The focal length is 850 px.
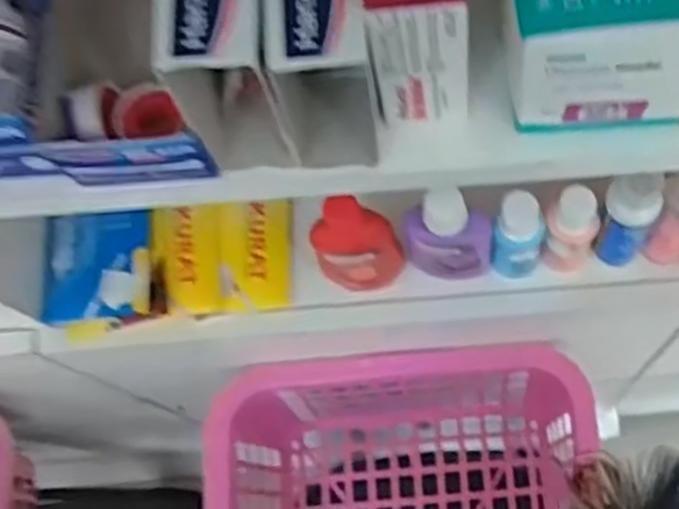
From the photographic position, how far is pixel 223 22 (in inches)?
13.94

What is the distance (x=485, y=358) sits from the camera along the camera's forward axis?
679mm

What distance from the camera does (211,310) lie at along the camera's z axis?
63.3 centimetres

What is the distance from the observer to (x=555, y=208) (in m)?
0.536

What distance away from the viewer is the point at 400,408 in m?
0.803

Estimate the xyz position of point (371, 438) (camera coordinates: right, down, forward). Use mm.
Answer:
(35, 178, 815)

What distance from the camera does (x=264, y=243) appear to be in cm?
64.6

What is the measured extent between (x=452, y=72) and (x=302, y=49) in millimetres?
76

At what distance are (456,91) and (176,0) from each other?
4.99 inches

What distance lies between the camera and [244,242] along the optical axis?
645 mm

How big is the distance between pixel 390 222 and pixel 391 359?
16.6 cm

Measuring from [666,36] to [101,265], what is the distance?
0.437 meters

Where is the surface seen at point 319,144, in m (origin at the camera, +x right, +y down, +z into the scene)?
(-0.006, -0.054, 0.434)

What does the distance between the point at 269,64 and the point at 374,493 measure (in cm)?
54.7

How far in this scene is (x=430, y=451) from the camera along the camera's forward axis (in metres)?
0.803

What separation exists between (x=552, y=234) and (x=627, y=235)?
5.0 cm

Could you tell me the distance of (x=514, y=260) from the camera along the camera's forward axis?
58.4cm

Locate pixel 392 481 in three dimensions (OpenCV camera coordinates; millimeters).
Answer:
(54, 217, 798)
